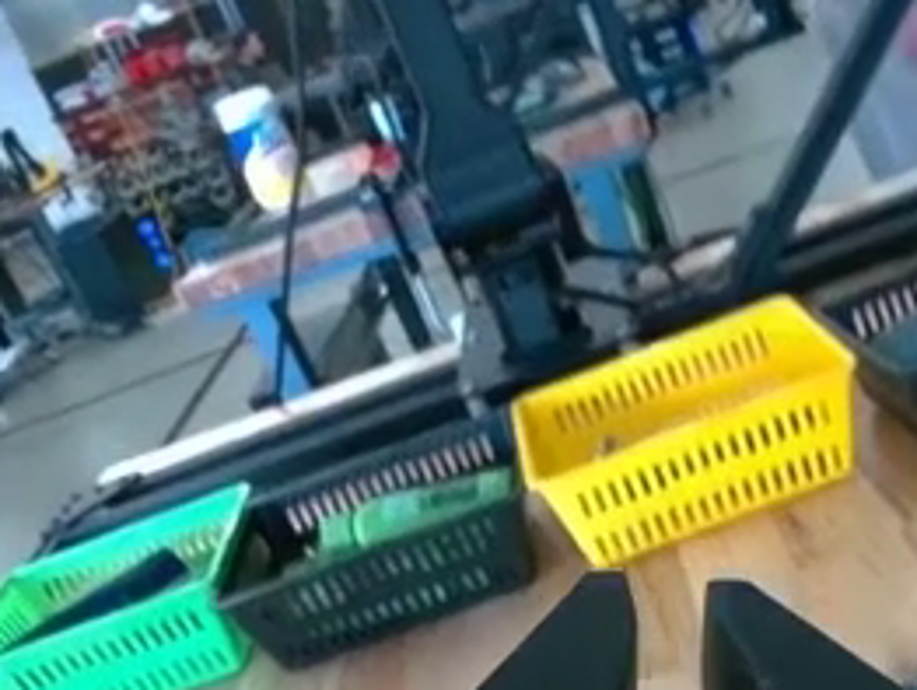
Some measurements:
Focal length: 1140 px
**Question:** Which side, left or right, should the arm veer to avoid clipping the yellow bin at (757, 411)?
[1] right [2] left
**Answer:** [2]

**Question:** The yellow bin at (757, 411) would fall on which page of a book spread, left or right, if the image is printed as-is?
[1] right [2] left
**Answer:** [1]

